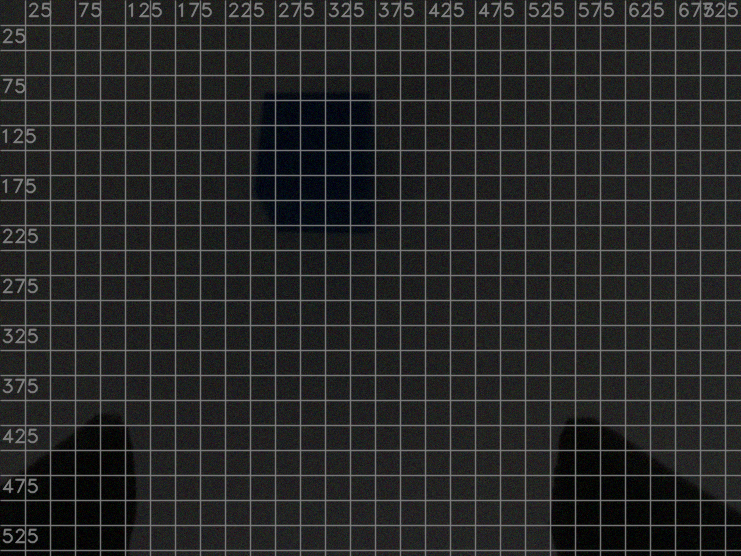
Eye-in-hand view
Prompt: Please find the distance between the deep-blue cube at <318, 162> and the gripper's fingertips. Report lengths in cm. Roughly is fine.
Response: 21cm

